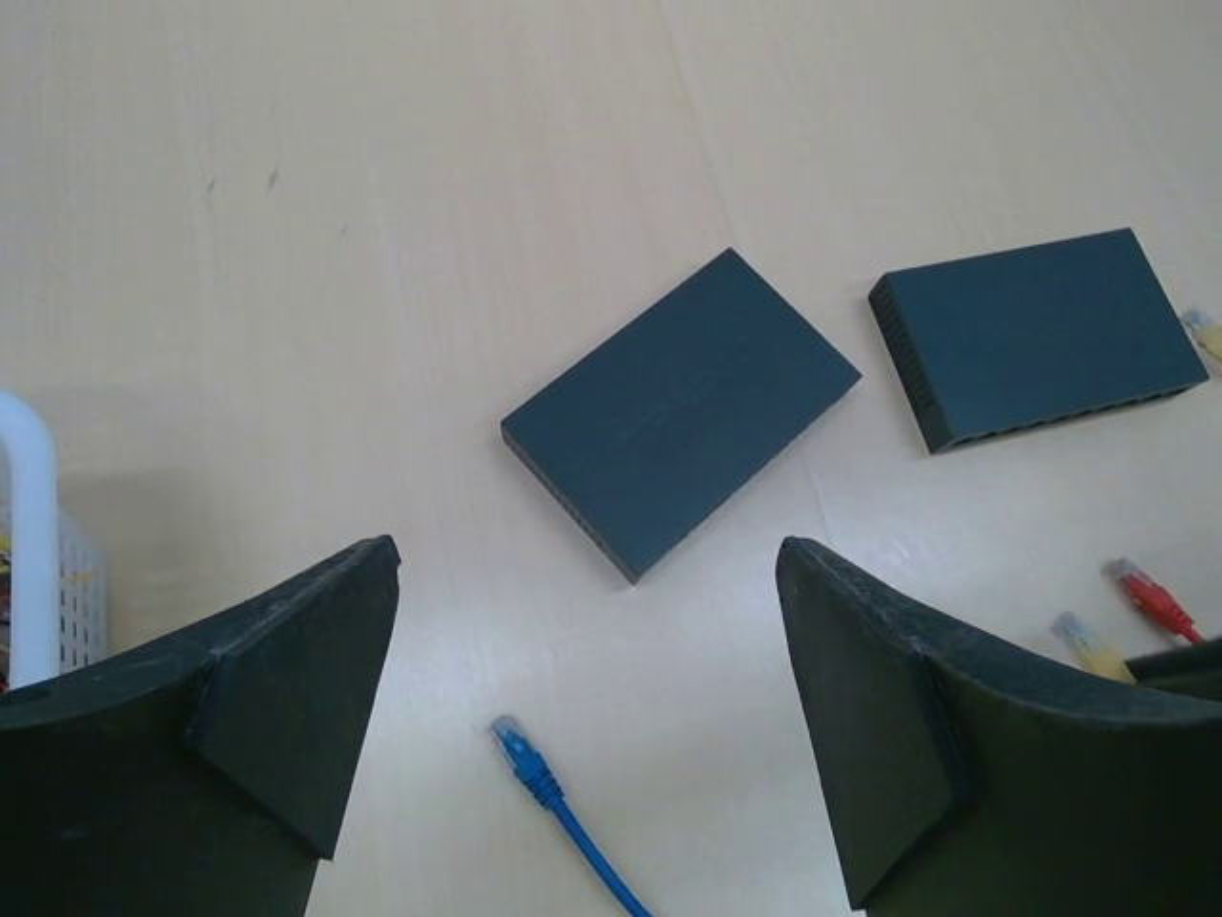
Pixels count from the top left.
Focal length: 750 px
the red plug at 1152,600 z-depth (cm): 38
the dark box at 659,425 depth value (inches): 14
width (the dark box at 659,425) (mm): 99
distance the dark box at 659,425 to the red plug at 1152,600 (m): 0.27
